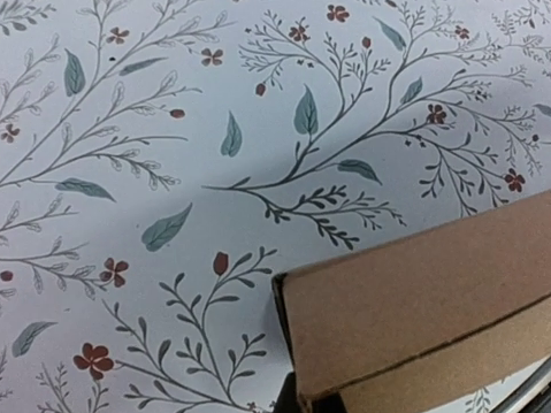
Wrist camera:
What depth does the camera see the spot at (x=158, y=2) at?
Approx. 22.3cm.
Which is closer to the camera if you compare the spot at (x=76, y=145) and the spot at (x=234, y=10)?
The spot at (x=76, y=145).
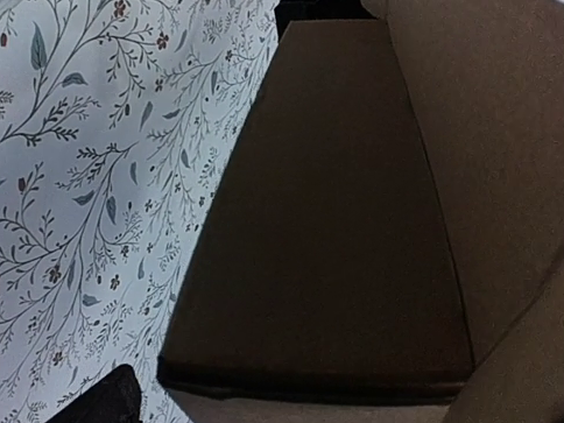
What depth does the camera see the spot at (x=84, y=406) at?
Approx. 7.4cm.
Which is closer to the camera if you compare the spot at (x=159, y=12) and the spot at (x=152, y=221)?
The spot at (x=159, y=12).
